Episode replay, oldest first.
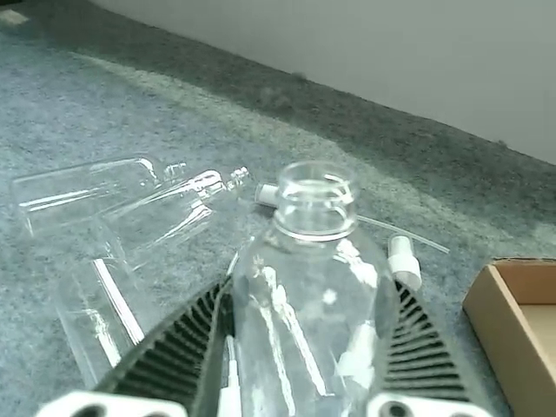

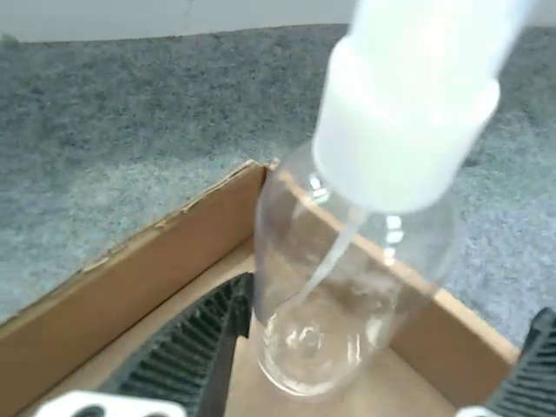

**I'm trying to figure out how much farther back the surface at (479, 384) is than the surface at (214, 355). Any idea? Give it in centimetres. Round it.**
~3 cm

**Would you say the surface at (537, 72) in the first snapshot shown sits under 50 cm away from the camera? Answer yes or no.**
yes

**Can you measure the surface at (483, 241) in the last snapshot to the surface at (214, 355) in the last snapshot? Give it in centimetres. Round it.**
~15 cm

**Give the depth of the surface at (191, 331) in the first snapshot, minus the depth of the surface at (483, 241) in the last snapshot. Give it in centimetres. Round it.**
-9 cm

